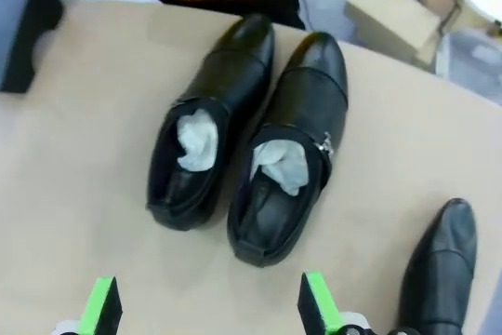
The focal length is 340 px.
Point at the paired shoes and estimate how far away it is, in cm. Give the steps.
Position in the image: (279, 103)
Endpoints: (176, 99), (331, 166)
Size in pixels = sqrt((331 - 176)^2 + (166 - 99)^2) = 169 px
Real size: about 16.3 cm
Depth = focal length * real size / size in pixels = 340 * 16.3 / 169 = 32.8 cm
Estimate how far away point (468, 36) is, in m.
1.066
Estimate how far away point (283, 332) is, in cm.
35.3
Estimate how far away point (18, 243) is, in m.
0.453
